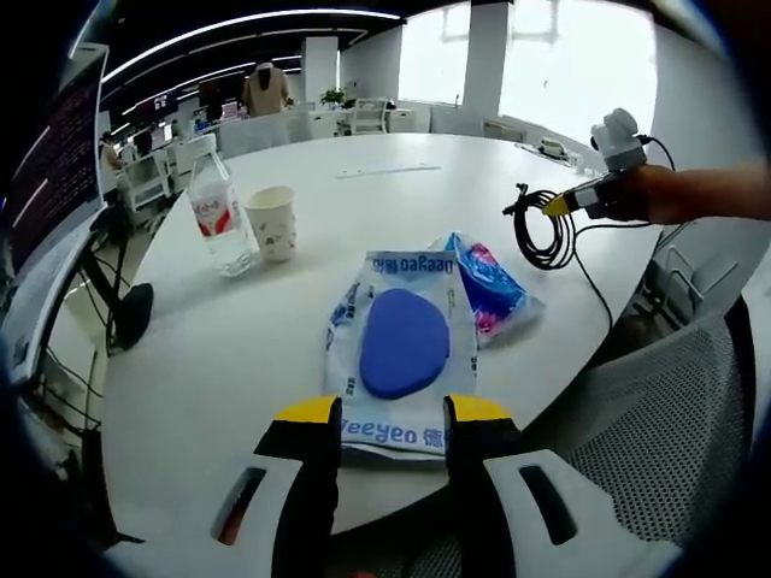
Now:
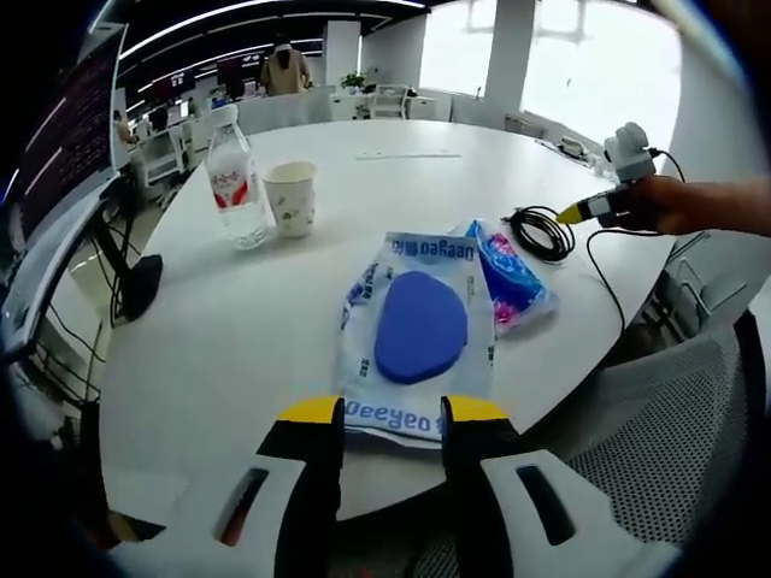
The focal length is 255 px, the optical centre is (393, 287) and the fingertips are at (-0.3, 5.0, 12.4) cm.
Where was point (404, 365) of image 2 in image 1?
[388, 381]
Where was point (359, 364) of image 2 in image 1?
[345, 382]
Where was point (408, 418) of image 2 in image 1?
[395, 432]
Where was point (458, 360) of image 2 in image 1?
[441, 373]
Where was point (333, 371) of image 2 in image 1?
[320, 391]
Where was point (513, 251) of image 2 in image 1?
[494, 259]
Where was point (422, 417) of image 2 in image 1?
[408, 430]
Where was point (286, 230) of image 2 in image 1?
[269, 255]
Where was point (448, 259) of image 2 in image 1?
[428, 274]
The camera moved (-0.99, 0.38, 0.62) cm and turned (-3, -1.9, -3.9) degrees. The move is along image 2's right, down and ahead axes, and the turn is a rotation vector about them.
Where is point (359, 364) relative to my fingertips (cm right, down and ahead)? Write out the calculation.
Same point in image 1: (345, 382)
Lens distortion: too large to triangulate
Depth ≈ 18.2 cm
Right of the camera ≈ -2.5 cm
Down from the camera ≈ 5.7 cm
From the fingertips = (right, down, depth) − fingertips = (-2.5, 5.7, 18.2) − (-0.3, 5.0, 12.4) = (-2.2, 0.7, 5.8) cm
If I closed now, would that point be between the fingertips? no
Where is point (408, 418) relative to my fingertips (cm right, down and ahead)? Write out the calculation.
Same point in image 1: (395, 432)
Lens distortion: too large to triangulate
Depth ≈ 14.6 cm
Right of the camera ≈ 1.0 cm
Down from the camera ≈ 8.3 cm
From the fingertips = (right, down, depth) − fingertips = (1.0, 8.3, 14.6) − (-0.3, 5.0, 12.4) = (1.3, 3.3, 2.2) cm
If I closed now, would that point be between the fingertips? no
